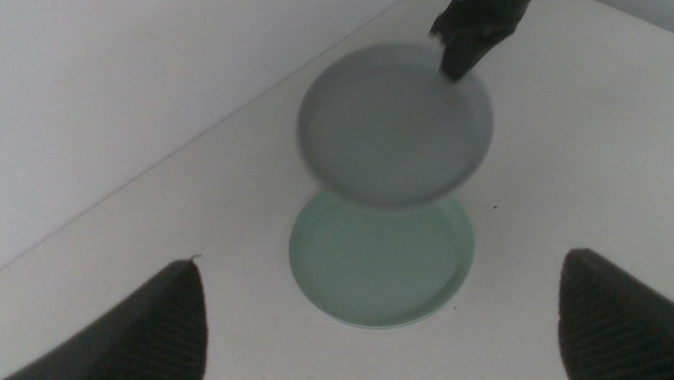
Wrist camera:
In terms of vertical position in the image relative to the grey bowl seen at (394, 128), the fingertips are further down.
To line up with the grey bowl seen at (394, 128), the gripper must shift right.
